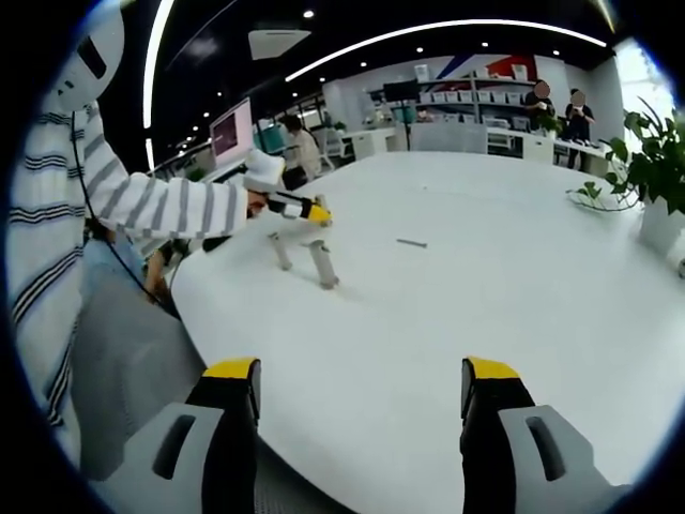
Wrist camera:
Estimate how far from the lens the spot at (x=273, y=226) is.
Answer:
~0.536 metres.
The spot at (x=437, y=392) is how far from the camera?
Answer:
~0.158 metres.
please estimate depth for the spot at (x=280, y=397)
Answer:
~0.178 metres.
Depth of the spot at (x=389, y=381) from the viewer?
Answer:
~0.177 metres.
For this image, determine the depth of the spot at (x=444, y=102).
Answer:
~3.862 metres.
